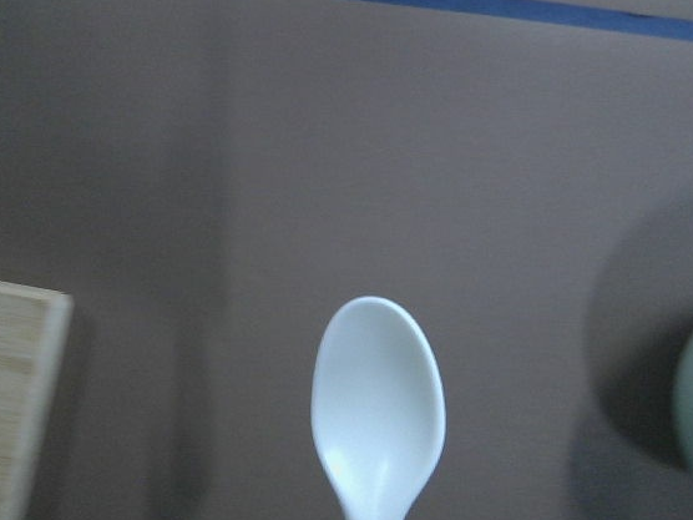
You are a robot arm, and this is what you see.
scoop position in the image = (378, 407)
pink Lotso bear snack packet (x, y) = No pink Lotso bear snack packet in view
